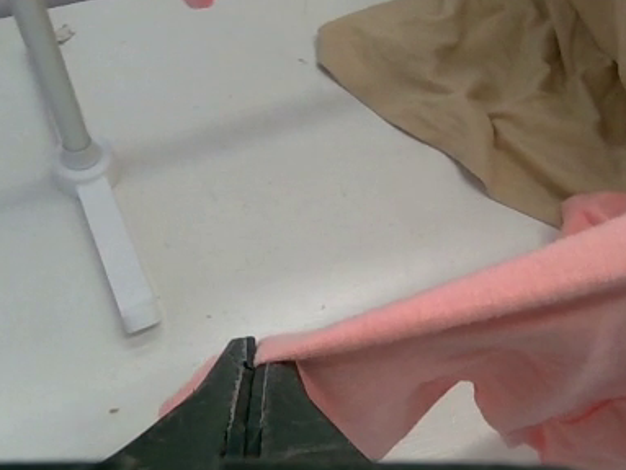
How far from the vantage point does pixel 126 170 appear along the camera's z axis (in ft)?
2.003

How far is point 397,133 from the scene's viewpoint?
643 mm

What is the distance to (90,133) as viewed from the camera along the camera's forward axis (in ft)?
2.086

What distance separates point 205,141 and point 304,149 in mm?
98

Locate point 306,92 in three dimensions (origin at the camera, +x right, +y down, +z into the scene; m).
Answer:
(-0.007, -0.146, 0.671)

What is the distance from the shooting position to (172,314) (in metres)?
0.529

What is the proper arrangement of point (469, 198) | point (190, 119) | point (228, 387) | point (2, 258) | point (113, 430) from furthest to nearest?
point (190, 119), point (469, 198), point (2, 258), point (113, 430), point (228, 387)

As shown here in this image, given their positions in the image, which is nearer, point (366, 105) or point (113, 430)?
point (113, 430)

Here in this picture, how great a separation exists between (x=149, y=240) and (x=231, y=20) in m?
0.298

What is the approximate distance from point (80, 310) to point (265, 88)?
0.973 feet

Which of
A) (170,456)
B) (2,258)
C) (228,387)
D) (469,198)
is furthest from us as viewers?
(469,198)

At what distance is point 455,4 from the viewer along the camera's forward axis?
704mm

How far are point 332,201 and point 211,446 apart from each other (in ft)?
1.697

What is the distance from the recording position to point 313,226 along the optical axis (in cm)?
58.0

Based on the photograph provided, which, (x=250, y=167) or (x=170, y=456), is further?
(x=250, y=167)

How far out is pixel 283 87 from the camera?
0.675m

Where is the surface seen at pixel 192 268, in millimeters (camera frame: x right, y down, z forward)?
(-105, 29, 554)

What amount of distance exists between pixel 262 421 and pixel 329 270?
464 millimetres

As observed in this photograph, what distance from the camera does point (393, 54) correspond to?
0.669 meters

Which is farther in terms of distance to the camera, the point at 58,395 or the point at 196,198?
the point at 196,198

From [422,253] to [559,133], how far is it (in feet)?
0.591

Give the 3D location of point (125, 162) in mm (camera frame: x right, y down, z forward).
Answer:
(-181, -70, 617)

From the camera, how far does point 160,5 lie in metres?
0.743
